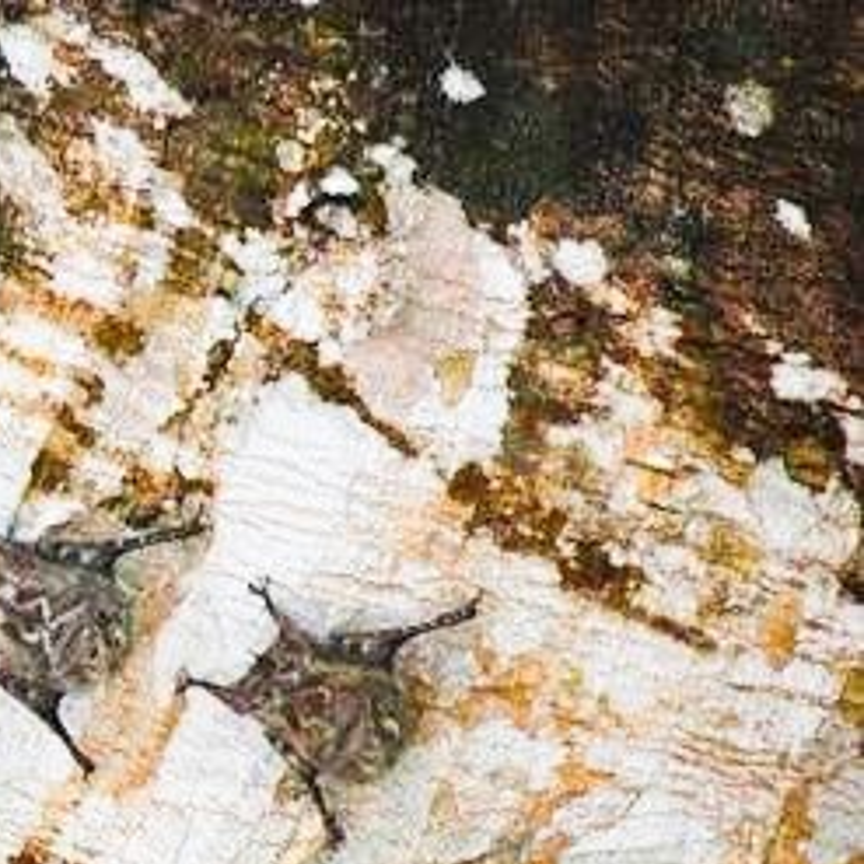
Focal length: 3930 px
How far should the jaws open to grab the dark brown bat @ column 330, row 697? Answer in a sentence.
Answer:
The dark brown bat @ column 330, row 697 has a width of 5 centimetres.
